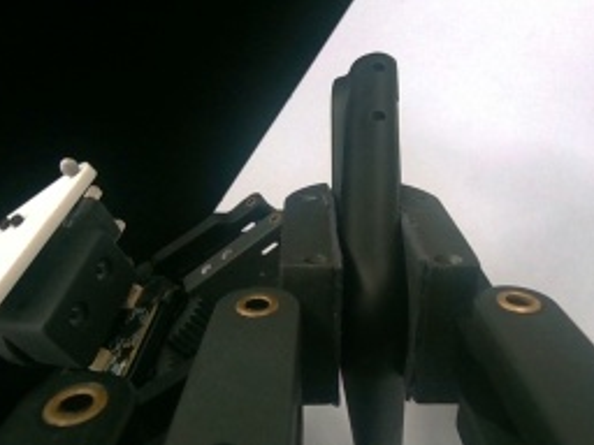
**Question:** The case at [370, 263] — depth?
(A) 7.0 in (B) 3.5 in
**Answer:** (B)

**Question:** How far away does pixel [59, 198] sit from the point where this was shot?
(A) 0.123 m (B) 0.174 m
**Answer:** (B)

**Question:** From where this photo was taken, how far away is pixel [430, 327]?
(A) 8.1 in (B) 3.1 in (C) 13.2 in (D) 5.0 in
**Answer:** (B)

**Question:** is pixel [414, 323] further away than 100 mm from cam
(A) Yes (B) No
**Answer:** (B)

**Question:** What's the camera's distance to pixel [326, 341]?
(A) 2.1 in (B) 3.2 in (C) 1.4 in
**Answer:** (B)

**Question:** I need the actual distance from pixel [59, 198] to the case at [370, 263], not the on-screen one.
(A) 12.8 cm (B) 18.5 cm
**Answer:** (A)

